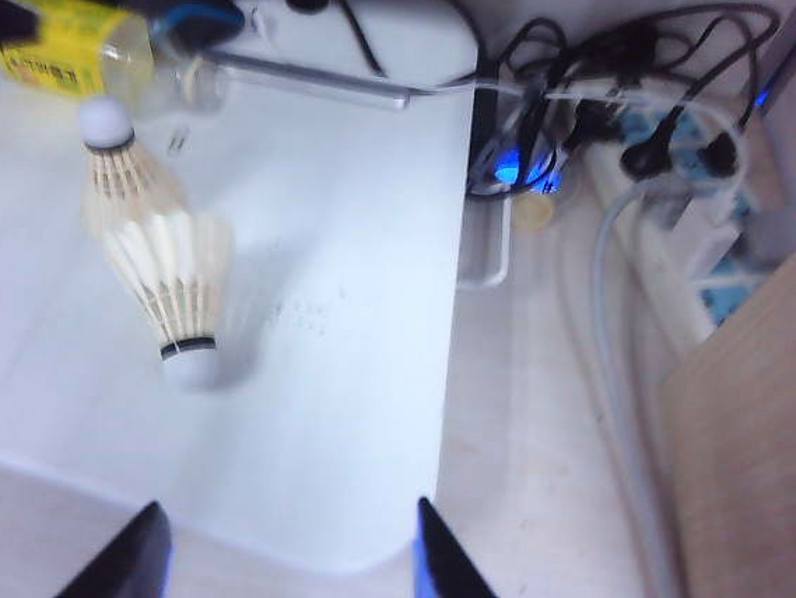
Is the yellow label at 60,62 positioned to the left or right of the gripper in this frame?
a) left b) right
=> a)
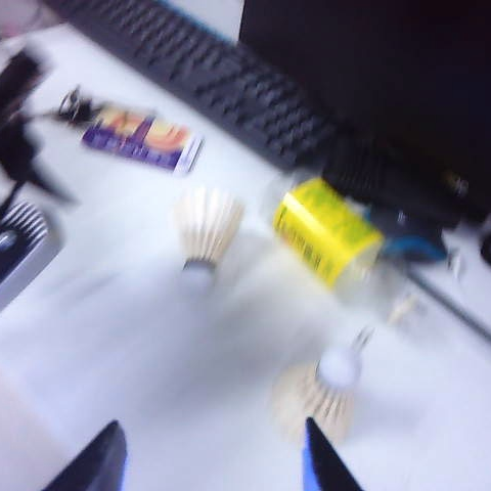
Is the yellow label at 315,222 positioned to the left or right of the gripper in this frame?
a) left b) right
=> b)
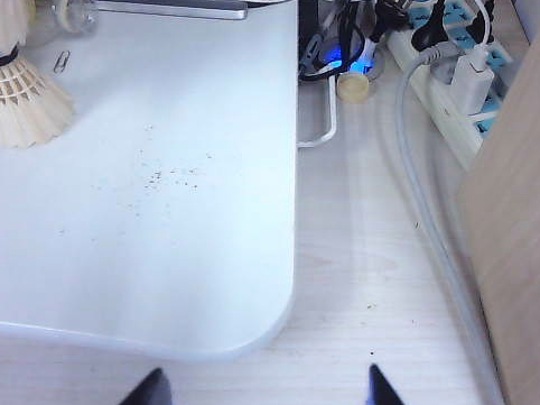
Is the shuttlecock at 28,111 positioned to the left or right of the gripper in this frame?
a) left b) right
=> a)
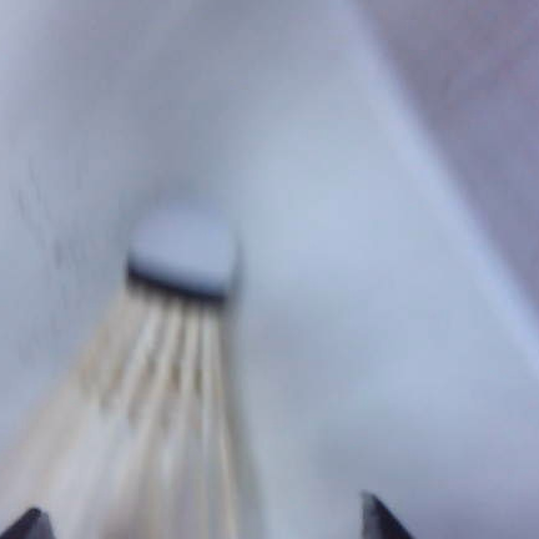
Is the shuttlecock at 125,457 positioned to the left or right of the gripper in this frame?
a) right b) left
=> b)
